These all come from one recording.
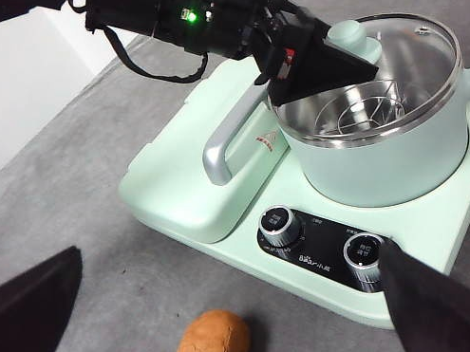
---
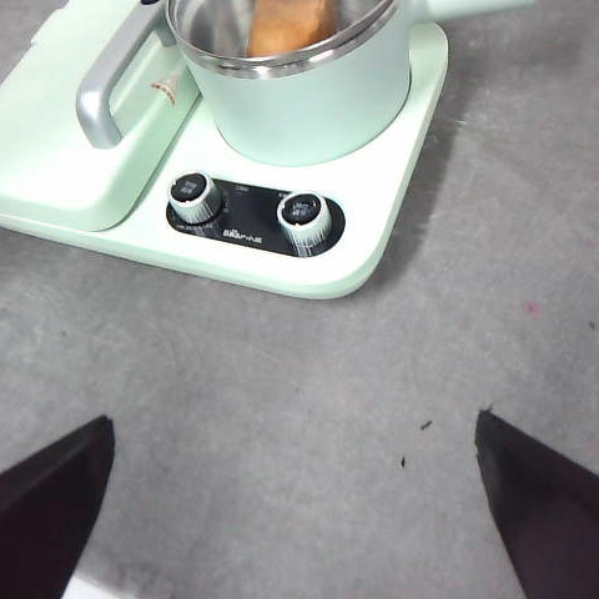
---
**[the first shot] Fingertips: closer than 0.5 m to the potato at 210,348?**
yes

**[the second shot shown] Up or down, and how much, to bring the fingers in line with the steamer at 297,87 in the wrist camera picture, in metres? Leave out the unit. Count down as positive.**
-0.067

